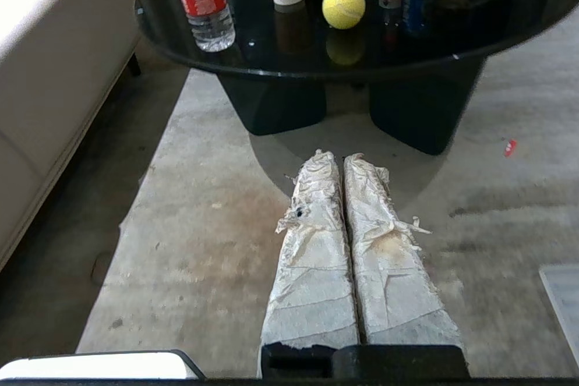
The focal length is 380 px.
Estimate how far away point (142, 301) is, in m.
0.811
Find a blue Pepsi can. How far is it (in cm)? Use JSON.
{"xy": [415, 19], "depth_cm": 60.5}
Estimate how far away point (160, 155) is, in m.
1.123
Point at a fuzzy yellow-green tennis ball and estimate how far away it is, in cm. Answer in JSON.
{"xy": [343, 4], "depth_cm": 56.1}
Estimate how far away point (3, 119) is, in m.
0.751
